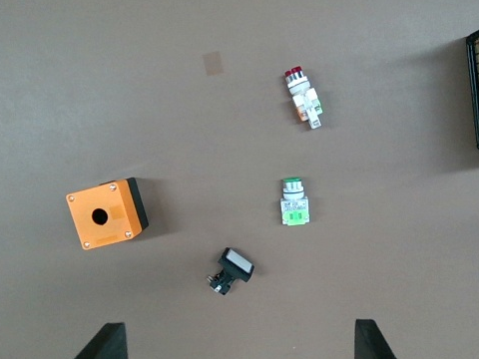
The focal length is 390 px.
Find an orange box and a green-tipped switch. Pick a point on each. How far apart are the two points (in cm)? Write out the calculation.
Orange box: pixel (108, 211), depth ≈ 49.6 cm
Green-tipped switch: pixel (294, 204), depth ≈ 52.8 cm
Gap across the image ≈ 24.2 cm
Depth gap = 52.8 - 49.6 = 3.2 cm
Straight-line distance = √(gap across the image² + depth gap²) = √(24.2² + 3.2²) = 24.4 cm
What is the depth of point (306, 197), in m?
0.533
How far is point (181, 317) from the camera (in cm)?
58.3
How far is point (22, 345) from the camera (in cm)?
59.4
